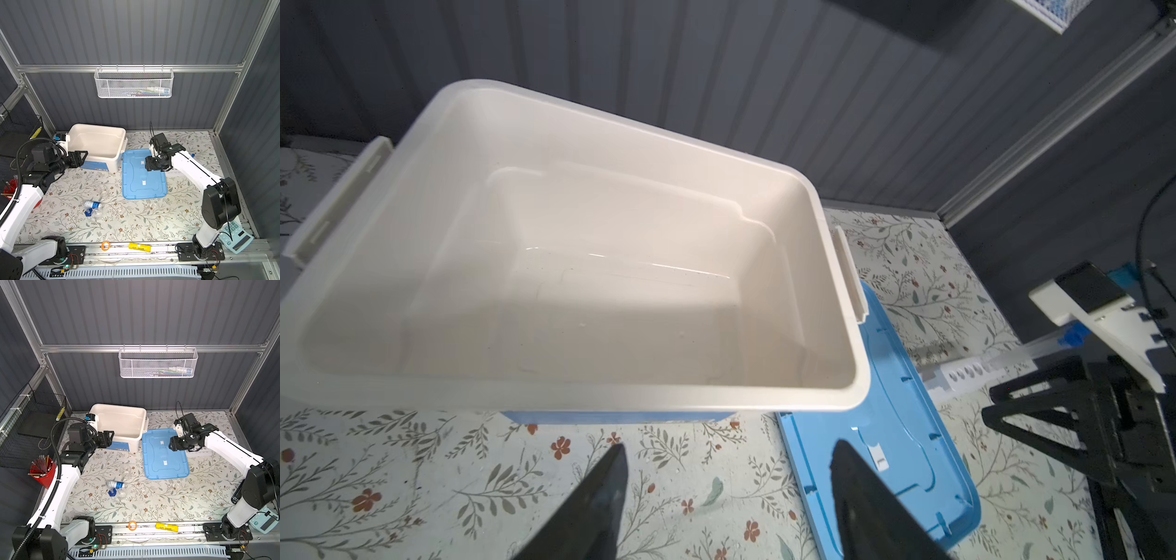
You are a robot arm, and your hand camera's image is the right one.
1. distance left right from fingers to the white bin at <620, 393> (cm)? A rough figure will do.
6 cm left
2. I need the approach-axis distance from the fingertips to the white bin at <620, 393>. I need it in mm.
66 mm
